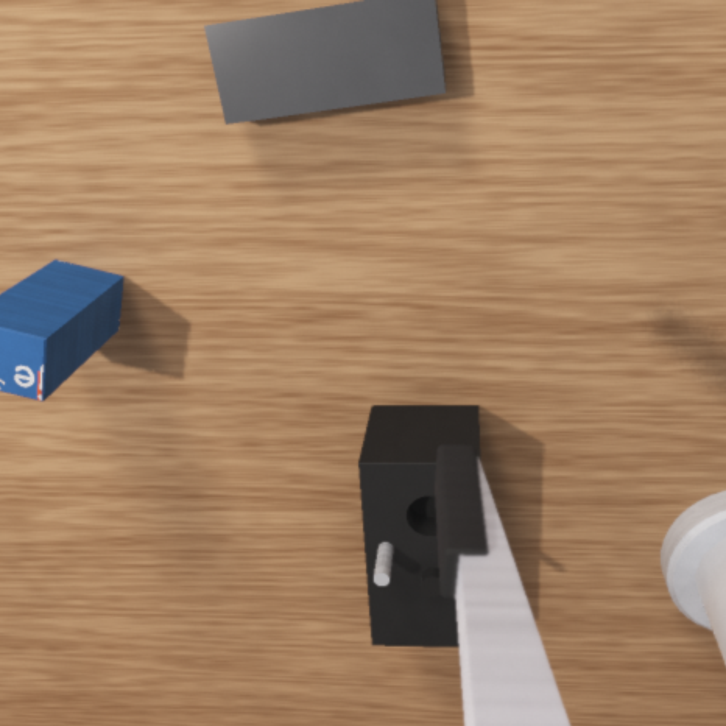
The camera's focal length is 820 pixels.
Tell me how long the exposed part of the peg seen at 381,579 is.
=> roughly 25mm
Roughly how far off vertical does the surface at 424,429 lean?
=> roughly 0°
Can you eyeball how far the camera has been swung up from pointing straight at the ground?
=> roughly 25°
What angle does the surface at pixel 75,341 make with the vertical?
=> roughly 0°
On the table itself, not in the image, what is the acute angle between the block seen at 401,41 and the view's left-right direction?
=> roughly 9°
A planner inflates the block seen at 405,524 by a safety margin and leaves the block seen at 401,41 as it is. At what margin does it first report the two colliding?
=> roughly 160mm
